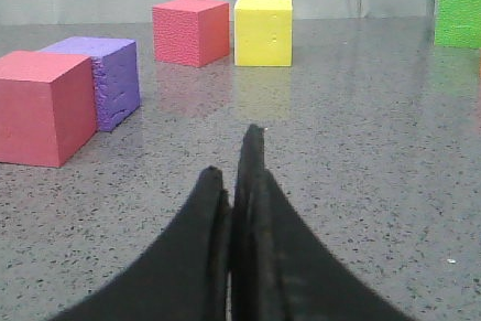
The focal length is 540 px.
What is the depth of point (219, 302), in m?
0.077
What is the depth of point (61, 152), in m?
0.361
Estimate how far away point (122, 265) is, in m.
0.266
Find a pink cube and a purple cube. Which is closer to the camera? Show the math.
Pink cube: at (190, 27), depth ≈ 55.8 cm
Purple cube: at (115, 67), depth ≈ 41.6 cm
Depths: 41.6 < 55.8
Closer: purple cube
